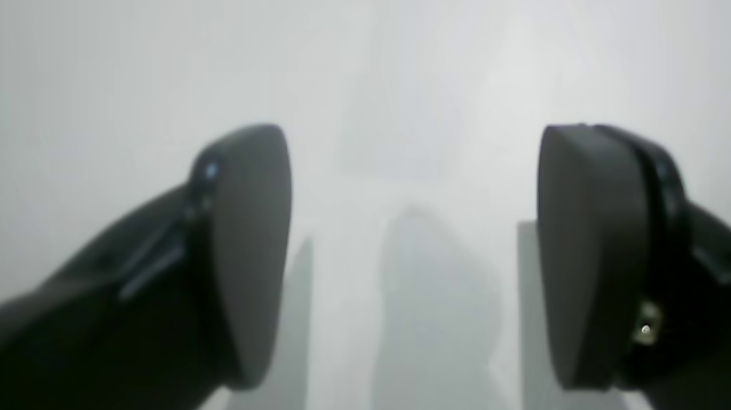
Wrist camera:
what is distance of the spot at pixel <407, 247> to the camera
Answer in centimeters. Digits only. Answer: 14.7
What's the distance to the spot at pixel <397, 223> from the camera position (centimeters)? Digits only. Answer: 14.9
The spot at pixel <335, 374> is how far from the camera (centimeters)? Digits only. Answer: 14.7
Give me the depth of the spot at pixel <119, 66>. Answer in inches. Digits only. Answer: 6.8
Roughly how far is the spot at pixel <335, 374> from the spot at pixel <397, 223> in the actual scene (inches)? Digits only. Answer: 1.5
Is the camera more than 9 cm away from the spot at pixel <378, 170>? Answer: Yes
